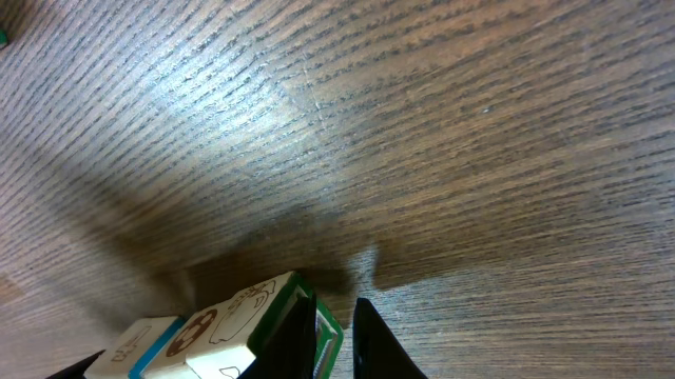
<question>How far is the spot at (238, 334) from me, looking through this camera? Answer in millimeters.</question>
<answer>Approximately 93 millimeters.</answer>
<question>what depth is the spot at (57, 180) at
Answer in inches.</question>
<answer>It's roughly 5.1 inches from the lens.</answer>
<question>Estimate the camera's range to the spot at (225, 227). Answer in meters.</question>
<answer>It's about 0.110 meters away.</answer>
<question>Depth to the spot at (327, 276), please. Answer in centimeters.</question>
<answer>Its depth is about 10.4 centimeters.</answer>
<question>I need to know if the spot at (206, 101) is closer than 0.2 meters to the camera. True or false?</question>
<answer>True.</answer>
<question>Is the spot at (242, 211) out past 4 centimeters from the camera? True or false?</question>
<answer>True.</answer>
